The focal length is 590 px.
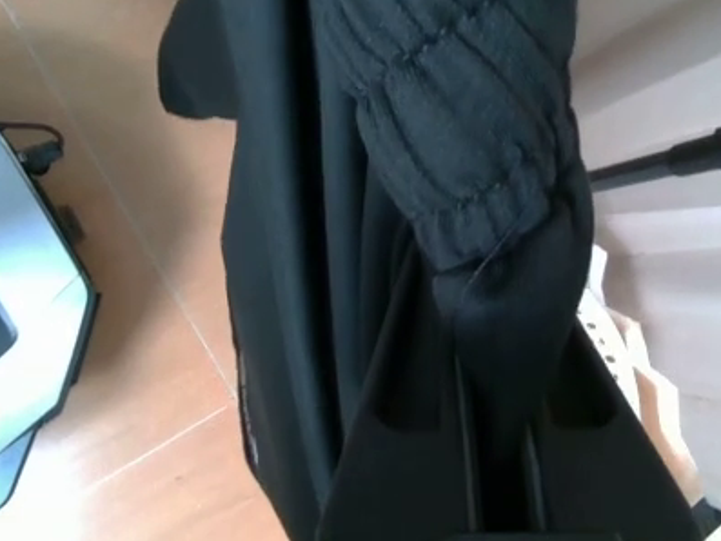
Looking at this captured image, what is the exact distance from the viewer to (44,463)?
3.281ft

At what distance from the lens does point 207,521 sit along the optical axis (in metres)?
1.08

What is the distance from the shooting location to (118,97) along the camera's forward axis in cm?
105.1

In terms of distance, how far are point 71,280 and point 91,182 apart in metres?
0.29

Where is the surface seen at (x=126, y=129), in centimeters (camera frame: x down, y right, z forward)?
(-24.3, -40.0, 105.3)

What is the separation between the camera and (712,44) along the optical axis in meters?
0.80

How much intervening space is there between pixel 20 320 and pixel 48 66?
0.47 meters

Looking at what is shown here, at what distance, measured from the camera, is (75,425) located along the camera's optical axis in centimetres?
101.6

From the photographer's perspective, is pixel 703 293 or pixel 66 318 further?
pixel 703 293

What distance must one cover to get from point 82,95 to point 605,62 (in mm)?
913

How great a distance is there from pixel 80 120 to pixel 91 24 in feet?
0.55

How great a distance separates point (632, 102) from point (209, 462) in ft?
3.29

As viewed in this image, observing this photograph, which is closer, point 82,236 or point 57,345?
point 57,345

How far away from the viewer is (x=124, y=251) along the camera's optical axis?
104.8cm

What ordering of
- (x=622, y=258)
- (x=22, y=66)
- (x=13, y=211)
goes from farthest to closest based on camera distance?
(x=622, y=258), (x=22, y=66), (x=13, y=211)

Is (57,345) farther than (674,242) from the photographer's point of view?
No

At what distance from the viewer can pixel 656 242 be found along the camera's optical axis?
44.92 inches

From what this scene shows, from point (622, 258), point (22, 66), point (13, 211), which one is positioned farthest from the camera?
point (622, 258)

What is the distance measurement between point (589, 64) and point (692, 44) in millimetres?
237

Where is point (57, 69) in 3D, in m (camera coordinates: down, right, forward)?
(-0.334, -0.500, 1.024)

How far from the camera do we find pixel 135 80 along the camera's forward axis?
105.9 cm

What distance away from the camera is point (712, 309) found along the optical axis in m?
1.09

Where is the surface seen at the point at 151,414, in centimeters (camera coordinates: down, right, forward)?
(25.1, -35.8, 105.4)
